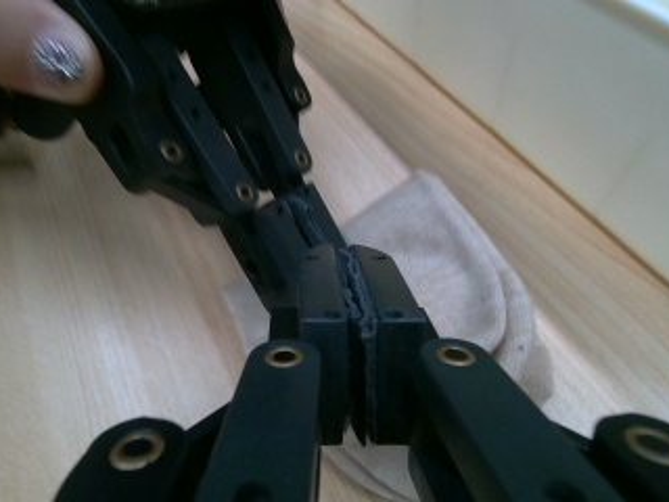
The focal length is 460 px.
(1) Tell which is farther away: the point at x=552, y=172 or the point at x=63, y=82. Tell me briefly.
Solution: I think the point at x=552, y=172.
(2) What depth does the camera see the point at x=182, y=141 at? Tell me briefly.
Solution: Roughly 4.0 inches.
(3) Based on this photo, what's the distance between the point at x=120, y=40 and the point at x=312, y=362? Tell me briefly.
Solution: Around 3.3 inches, point to point.
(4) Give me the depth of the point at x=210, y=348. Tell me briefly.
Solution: Maybe 6.2 inches.
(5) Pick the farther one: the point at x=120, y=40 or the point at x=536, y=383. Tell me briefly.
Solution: The point at x=536, y=383, I'd say.
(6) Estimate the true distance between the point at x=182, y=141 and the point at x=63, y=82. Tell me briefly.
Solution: Roughly 1.0 inches.
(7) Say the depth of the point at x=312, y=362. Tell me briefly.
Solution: Roughly 2.4 inches from the viewpoint.
